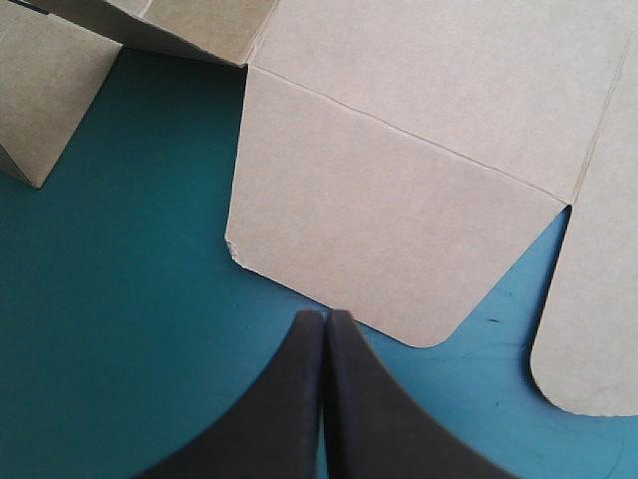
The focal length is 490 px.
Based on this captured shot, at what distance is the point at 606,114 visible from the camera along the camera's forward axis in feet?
0.869

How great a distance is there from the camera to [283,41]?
0.286m

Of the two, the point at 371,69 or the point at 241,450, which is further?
the point at 371,69

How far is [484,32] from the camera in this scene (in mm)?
282

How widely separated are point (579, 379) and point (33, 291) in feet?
0.929

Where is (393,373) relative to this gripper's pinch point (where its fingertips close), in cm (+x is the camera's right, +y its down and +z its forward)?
(3.6, 4.5, 12.1)

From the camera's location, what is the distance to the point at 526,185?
0.838 feet

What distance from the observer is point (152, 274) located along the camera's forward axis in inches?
10.54

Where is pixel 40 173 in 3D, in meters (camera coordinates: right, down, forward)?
(-0.160, -0.025, 0.287)

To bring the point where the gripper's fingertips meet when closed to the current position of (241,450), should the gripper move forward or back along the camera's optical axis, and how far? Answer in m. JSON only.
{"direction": "back", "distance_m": 0.058}

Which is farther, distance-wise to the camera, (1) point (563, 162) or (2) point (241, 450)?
(1) point (563, 162)

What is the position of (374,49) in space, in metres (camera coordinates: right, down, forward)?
(0.032, -0.094, 0.279)

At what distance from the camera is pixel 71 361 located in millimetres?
260

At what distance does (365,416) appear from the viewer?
2.95 inches

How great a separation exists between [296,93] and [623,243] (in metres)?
0.185

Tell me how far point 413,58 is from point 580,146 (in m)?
0.100

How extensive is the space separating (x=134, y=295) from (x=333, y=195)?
0.393 ft

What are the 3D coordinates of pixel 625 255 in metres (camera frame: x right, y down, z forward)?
(0.152, 0.020, 0.246)

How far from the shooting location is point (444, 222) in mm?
255

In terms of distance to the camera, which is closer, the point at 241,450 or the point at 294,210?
the point at 241,450

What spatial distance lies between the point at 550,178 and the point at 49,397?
0.925 feet

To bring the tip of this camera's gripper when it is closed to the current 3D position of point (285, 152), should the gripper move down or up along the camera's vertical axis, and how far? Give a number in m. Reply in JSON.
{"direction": "up", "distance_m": 0.067}

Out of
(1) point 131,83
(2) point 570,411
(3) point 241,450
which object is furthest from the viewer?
(1) point 131,83

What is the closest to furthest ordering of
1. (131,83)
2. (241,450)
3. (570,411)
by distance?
(241,450)
(570,411)
(131,83)

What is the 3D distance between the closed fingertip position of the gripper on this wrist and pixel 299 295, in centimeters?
13.6

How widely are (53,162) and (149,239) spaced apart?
78 mm

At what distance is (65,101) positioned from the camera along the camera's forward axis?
0.299 meters
